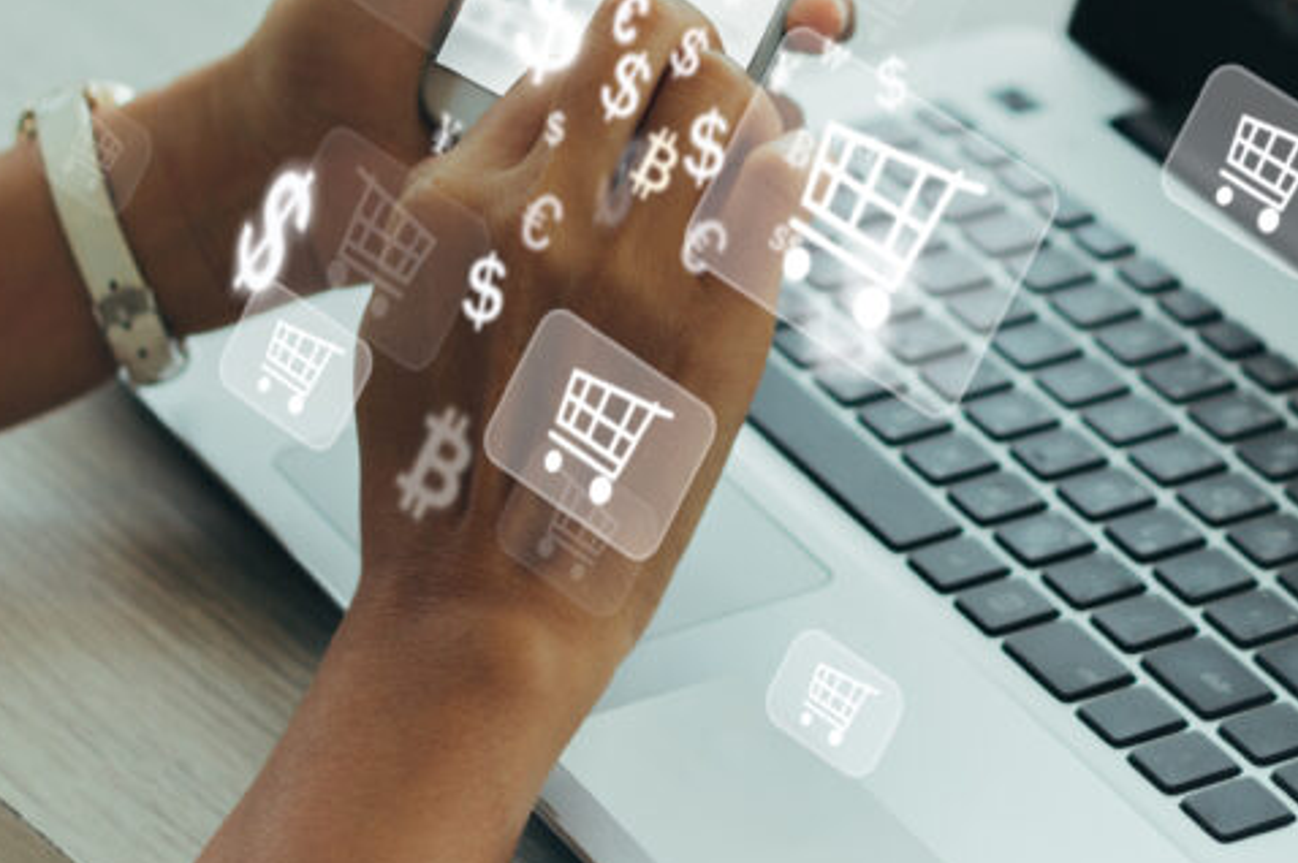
(1) What's the 3D distance the space bar key at (848, 465) to the laptop keyboard at (1204, 530), in cm?
Solution: 7.9
(2) Depth reading at the space bar key at (848, 465), in cm?
Solution: 93.2
